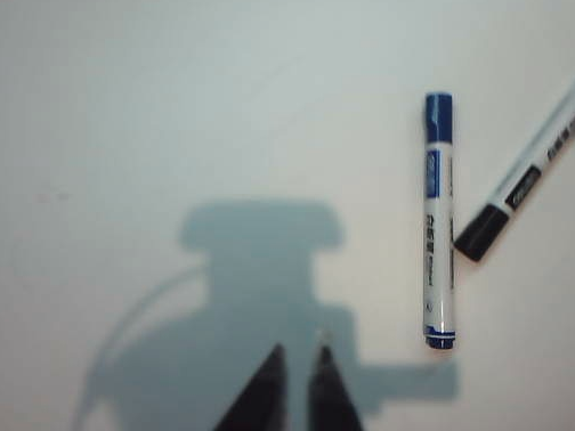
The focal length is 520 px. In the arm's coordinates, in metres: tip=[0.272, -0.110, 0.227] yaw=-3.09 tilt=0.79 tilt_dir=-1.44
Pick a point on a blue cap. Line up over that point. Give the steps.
Blue cap: at (437, 100)
Spot straight below the gripper: (359, 327)
Offset right in the picture: about 0.045 m
Offset up in the picture: about 0.129 m
Picture right, in the arm's axes = (cos(yaw), sin(yaw)) = (cos(-3.09), sin(-3.09)) = (-0.999, -0.052)
Picture up, in the arm's axes = (-sin(yaw), cos(yaw)) = (0.052, -0.999)
Move = offset right * picture right + offset up * picture up = 0.045 * (-0.999, -0.052) + 0.129 * (0.052, -0.999) = (-0.038, -0.131) m
New position = tip + move = (0.272, -0.110) + (-0.038, -0.131) = (0.234, -0.241) m
Length of the move = sqrt((-0.038)^2 + (-0.131)^2) = 0.136 m
Lined up before the move (within 0.02 m)? 0.136 >= 0.02, so no
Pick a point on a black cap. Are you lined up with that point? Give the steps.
Black cap: at (483, 230)
Spot straight below the gripper: (359, 327)
Offset right in the picture: about 0.068 m
Offset up in the picture: about 0.054 m
Picture right, in the arm's axes = (cos(yaw), sin(yaw)) = (cos(-3.09), sin(-3.09)) = (-0.999, -0.052)
Picture up, in the arm's axes = (-sin(yaw), cos(yaw)) = (0.052, -0.999)
Move = offset right * picture right + offset up * picture up = 0.068 * (-0.999, -0.052) + 0.054 * (0.052, -0.999) = (-0.065, -0.057) m
New position = tip + move = (0.272, -0.110) + (-0.065, -0.057) = (0.207, -0.167) m
Length of the move = sqrt((-0.065)^2 + (-0.057)^2) = 0.086 m
Lined up (within 0.02 m)? 0.086 >= 0.02, so no
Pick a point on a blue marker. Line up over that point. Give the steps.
Blue marker: at (439, 333)
Spot straight below the gripper: (359, 327)
Offset right in the picture: about 0.043 m
Offset up in the picture: about -0.001 m
Picture right, in the arm's axes = (cos(yaw), sin(yaw)) = (cos(-3.09), sin(-3.09)) = (-0.999, -0.052)
Picture up, in the arm's axes = (-sin(yaw), cos(yaw)) = (0.052, -0.999)
Move = offset right * picture right + offset up * picture up = 0.043 * (-0.999, -0.052) + (-0.001) * (0.052, -0.999) = (-0.043, -0.001) m
New position = tip + move = (0.272, -0.110) + (-0.043, -0.001) = (0.229, -0.111) m
Length of the move = sqrt((-0.043)^2 + (-0.001)^2) = 0.043 m
Lined up before the move (within 0.02 m)? 0.043 >= 0.02, so no
